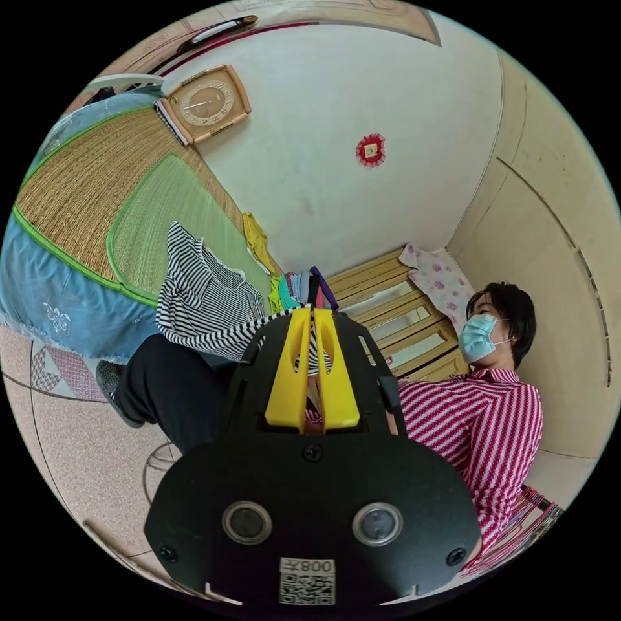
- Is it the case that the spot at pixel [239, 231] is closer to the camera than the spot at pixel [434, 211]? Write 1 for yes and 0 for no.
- 1
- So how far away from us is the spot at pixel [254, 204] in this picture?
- 1.50 metres.
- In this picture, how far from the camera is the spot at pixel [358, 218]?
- 2.08 metres.
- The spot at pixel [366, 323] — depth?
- 2.64 metres.
